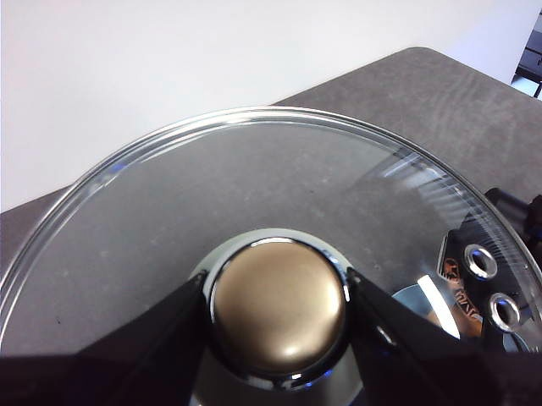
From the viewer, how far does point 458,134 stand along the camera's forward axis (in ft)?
2.758

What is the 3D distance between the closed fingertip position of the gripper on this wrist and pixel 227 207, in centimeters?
49.5

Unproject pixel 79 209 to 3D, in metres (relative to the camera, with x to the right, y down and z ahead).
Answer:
(-0.089, 0.003, 0.174)

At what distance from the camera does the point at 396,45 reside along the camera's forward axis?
42.92 inches

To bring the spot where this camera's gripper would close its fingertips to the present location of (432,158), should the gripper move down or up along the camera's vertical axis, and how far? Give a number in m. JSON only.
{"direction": "up", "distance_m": 0.050}

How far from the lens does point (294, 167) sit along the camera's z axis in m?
0.600

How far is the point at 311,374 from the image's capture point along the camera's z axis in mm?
97

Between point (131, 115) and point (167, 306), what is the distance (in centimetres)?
71.2

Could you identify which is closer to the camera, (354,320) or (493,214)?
(354,320)

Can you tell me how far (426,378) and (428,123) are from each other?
0.885 meters

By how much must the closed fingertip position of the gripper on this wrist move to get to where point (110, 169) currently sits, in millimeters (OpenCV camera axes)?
(-78, -43, 47)

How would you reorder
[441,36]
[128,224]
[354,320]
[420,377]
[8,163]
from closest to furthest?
[420,377]
[354,320]
[128,224]
[8,163]
[441,36]

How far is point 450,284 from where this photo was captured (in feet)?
0.743

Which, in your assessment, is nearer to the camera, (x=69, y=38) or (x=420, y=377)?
(x=420, y=377)

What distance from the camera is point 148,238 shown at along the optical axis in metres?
0.582

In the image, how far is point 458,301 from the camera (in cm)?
22.2

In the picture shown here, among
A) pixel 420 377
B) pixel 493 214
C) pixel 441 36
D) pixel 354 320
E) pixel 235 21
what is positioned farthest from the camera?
pixel 441 36

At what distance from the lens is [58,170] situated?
72.2 cm

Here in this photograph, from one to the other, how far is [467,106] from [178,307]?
0.982m

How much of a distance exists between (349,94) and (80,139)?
624 mm

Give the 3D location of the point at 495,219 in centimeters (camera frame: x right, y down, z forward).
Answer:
(11.0, 0.8, 19.4)

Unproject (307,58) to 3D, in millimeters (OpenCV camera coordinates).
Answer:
(73, -347, 921)

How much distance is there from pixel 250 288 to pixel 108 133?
72.0 cm

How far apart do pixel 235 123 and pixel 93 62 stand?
55.7cm

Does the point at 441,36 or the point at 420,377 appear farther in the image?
the point at 441,36

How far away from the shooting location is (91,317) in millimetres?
509

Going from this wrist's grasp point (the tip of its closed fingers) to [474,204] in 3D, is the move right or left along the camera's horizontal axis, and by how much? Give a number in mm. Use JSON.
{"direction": "right", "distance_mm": 101}
